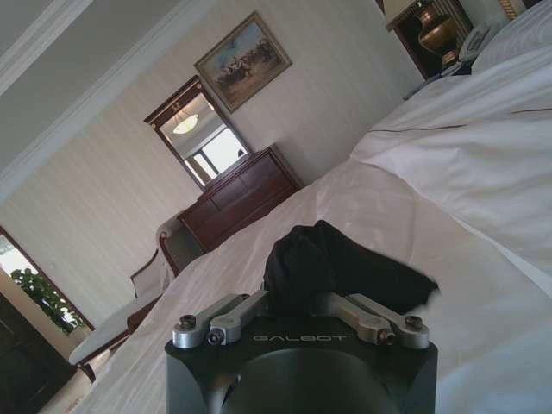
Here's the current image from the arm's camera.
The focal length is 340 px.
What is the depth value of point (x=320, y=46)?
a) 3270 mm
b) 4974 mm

a)

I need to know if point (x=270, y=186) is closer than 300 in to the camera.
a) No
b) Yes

b)

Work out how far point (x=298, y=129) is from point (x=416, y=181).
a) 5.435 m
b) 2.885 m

b)

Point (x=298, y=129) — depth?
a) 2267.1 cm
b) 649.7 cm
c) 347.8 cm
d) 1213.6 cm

c)

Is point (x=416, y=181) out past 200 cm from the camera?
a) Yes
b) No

b)

